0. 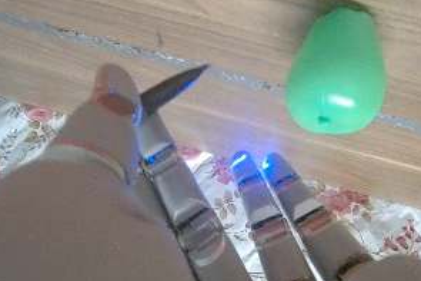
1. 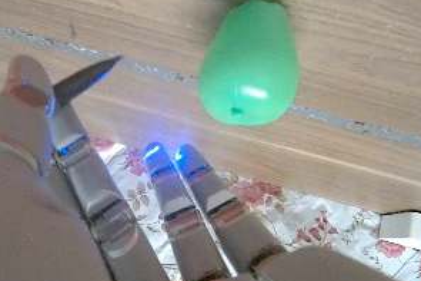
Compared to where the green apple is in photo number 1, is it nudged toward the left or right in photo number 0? right
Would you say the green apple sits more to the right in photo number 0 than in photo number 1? yes
